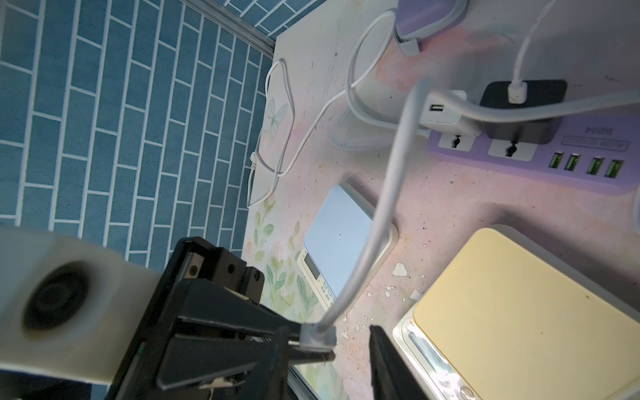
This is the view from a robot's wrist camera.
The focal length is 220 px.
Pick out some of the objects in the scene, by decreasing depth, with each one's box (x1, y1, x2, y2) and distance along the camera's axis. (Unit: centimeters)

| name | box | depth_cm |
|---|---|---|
| white USB charger | [420, 90, 483, 137] | 20.1 |
| yellow kitchen scale | [393, 225, 640, 400] | 19.5 |
| black power adapter | [480, 80, 567, 145] | 16.1 |

